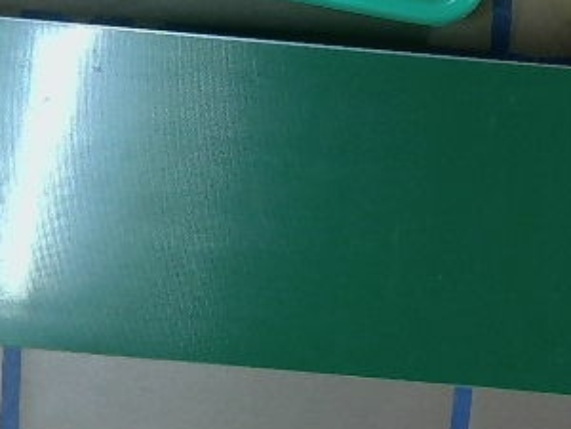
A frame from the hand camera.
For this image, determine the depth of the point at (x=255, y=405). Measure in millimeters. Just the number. 496
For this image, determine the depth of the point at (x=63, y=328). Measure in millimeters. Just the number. 432
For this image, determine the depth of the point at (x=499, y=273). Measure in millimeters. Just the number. 394
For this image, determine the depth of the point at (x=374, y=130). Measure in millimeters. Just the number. 392
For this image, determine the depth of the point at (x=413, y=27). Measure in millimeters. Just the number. 445
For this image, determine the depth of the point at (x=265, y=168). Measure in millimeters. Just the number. 404
